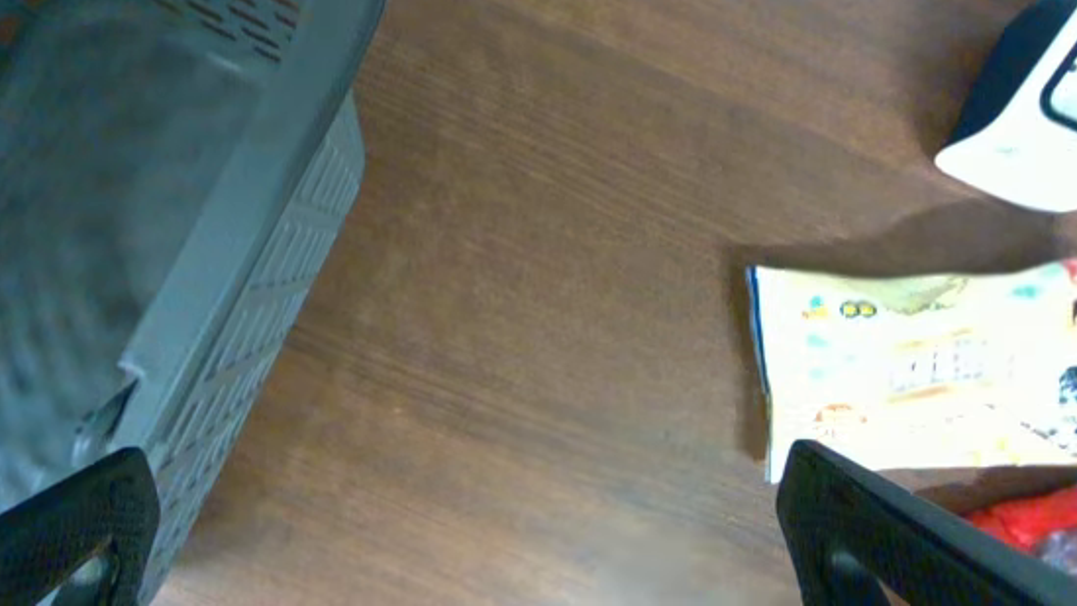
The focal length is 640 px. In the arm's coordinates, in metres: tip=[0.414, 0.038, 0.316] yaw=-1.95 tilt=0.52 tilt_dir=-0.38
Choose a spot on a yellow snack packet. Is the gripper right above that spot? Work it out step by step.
Yellow snack packet: at (923, 371)
Where the gripper would land: (469, 338)
Offset right in the picture ≈ 0.276 m
Offset up in the picture ≈ -0.016 m
Picture right, in the arm's axes = (cos(yaw), sin(yaw)) = (cos(-1.95), sin(-1.95)) = (-0.370, -0.929)
Picture up, in the arm's axes = (-sin(yaw), cos(yaw)) = (0.929, -0.370)
Move = offset right × picture right + offset up × picture up = 0.276 × (-0.370, -0.929) + (-0.016) × (0.929, -0.370) = (-0.117, -0.250) m
New position = tip + move = (0.414, 0.038) + (-0.117, -0.250) = (0.297, -0.212) m
Distance to move = √((-0.117)² + (-0.250)²) = 0.276 m
Lined up (within 0.02 m)? 0.276 ≥ 0.02, so no
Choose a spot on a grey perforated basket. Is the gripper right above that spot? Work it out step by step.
Grey perforated basket: at (40, 195)
Where the gripper would land: (469, 338)
Offset right in the picture ≈ -0.272 m
Offset up in the picture ≈ 0.088 m
Picture right, in the arm's axes = (cos(yaw), sin(yaw)) = (cos(-1.95), sin(-1.95)) = (-0.370, -0.929)
Picture up, in the arm's axes = (-sin(yaw), cos(yaw)) = (0.929, -0.370)
Move = offset right × picture right + offset up × picture up = -0.272 × (-0.370, -0.929) + 0.088 × (0.929, -0.370) = (0.182, 0.220) m
New position = tip + move = (0.414, 0.038) + (0.182, 0.220) = (0.596, 0.258) m
Distance to move = √(0.182² + 0.220²) = 0.286 m
Lined up (within 0.02 m)? 0.286 ≥ 0.02, so no
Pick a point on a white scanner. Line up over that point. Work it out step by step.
White scanner: at (1040, 116)
Where the gripper would land: (469, 338)
Offset right in the picture ≈ 0.323 m
Offset up in the picture ≈ 0.132 m
Picture right, in the arm's axes = (cos(yaw), sin(yaw)) = (cos(-1.95), sin(-1.95)) = (-0.370, -0.929)
Picture up, in the arm's axes = (-sin(yaw), cos(yaw)) = (0.929, -0.370)
Move = offset right × picture right + offset up × picture up = 0.323 × (-0.370, -0.929) + 0.132 × (0.929, -0.370) = (0.003, -0.349) m
New position = tip + move = (0.414, 0.038) + (0.003, -0.349) = (0.417, -0.311) m
Distance to move = √(0.003² + (-0.349)²) = 0.349 m
Lined up to begin with (within 0.02 m)? 0.349 ≥ 0.02, so no
